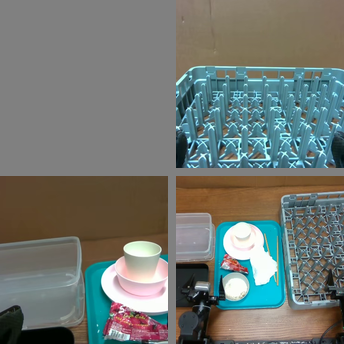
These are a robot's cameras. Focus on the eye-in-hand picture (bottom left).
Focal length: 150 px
**Question:** How far away does the cup at pixel (x=142, y=260) sit from the point where this was shot (m)? Leave out the unit.
**Answer:** 0.284

**Question:** How much distance lies between the cup at pixel (x=142, y=260) and pixel (x=70, y=301), point to point (m)? Leave out the unit.
**Answer:** 0.153

**Question:** Compute the depth of pixel (x=85, y=198) in camera coordinates. I need it in m. Leave out the unit.
**Answer:** 0.534

**Question:** Range to pixel (x=78, y=212) (m)? Leave out the unit.
**Answer:** 0.560

**Question:** Which lies at a shorter distance from the camera: pixel (x=135, y=311) or pixel (x=45, y=194)?
**Answer:** pixel (x=135, y=311)

**Question:** Camera distance of pixel (x=130, y=267) (m)? Leave out the unit.
**Answer:** 0.309

**Question:** Report the depth value at pixel (x=70, y=301). I need it in m. Leave out the unit.
**Answer:** 0.256

